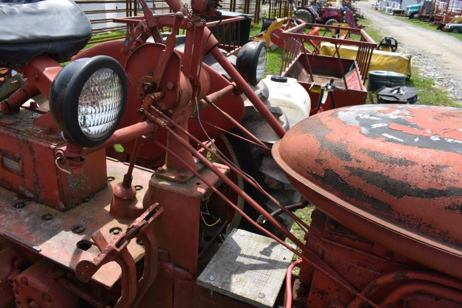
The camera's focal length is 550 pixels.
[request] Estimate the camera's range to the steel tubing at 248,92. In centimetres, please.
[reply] 179 cm
